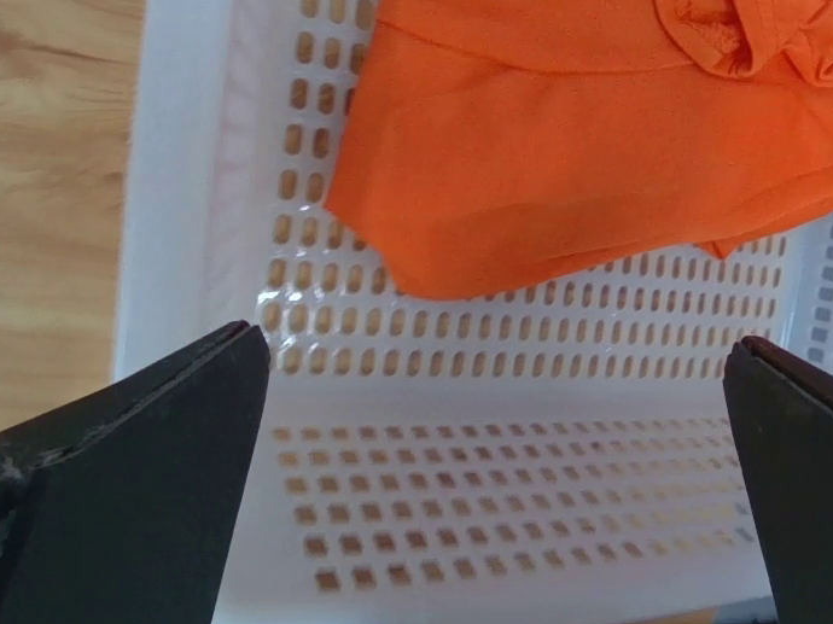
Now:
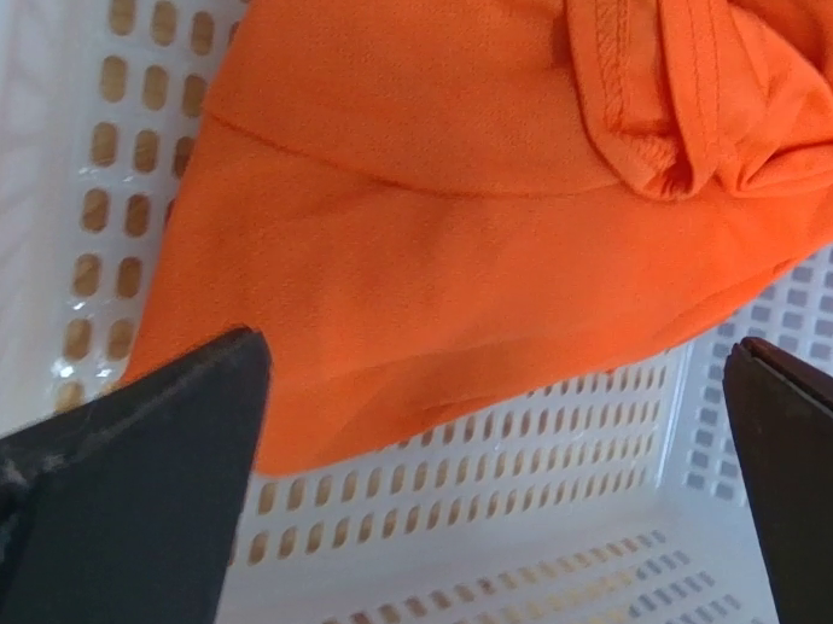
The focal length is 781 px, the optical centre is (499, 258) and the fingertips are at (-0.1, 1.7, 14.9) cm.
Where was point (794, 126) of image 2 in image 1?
out of view
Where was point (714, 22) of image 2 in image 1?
out of view
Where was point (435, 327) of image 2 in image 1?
[545, 180]
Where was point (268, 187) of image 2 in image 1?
[416, 80]
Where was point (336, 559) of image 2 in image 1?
[473, 384]
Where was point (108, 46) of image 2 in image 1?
out of view
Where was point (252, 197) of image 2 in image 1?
[405, 86]
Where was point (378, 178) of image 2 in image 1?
[498, 62]
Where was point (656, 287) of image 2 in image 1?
[739, 165]
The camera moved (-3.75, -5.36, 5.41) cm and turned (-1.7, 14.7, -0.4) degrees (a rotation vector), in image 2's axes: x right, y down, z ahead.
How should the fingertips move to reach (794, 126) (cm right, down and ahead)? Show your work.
Same point in image 1: out of view, so can't triangulate
Depth by eye ≈ 24.7 cm
Right of the camera = (x - centre x) · depth / focal length = (794 - 499) · 24.7 / 781 = 9.3 cm
Down from the camera = (y - centre y) · depth / focal length = (126 - 258) · 24.7 / 781 = -4.2 cm
Offset = (right, down, depth) - fingertips = (9.3, -4.2, 24.7) - (-0.1, 1.7, 14.9) = (9.4, -5.9, 9.8) cm
Between the fingers? no
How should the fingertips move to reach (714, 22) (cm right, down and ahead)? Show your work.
Same point in image 1: out of view, so can't triangulate
Depth by eye ≈ 22.0 cm
Right of the camera = (x - centre x) · depth / focal length = (714 - 499) · 22.0 / 781 = 6.1 cm
Down from the camera = (y - centre y) · depth / focal length = (22 - 258) · 22.0 / 781 = -6.6 cm
Offset = (right, down, depth) - fingertips = (6.1, -6.6, 22.0) - (-0.1, 1.7, 14.9) = (6.2, -8.3, 7.1) cm
Between the fingers? no
